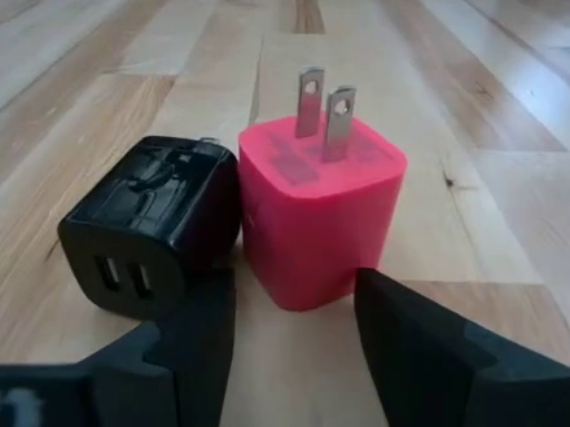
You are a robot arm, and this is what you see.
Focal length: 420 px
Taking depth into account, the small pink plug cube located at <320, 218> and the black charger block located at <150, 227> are 1.4 inches apart.
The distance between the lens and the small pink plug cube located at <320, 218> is 3.5 inches.
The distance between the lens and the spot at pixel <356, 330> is 4.2 inches.
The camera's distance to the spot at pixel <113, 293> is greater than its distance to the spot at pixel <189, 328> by 1.0 inches.
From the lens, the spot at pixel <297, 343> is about 4.0 inches away.
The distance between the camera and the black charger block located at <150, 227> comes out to 3.4 inches.
